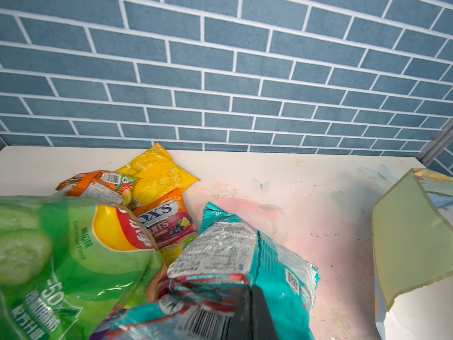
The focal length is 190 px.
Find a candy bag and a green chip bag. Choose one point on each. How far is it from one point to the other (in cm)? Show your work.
Candy bag: at (160, 176), depth ≈ 35.8 cm
Green chip bag: at (74, 259), depth ≈ 16.7 cm
Difference across the image ≈ 7.7 cm
Depth difference = 35.8 − 16.7 = 19.1 cm
Distance = √(difference across the image² + depth difference²) = √(7.7² + 19.1²) = 20.6 cm
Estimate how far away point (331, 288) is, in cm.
31.6
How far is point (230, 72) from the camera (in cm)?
39.2
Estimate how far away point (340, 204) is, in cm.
44.6
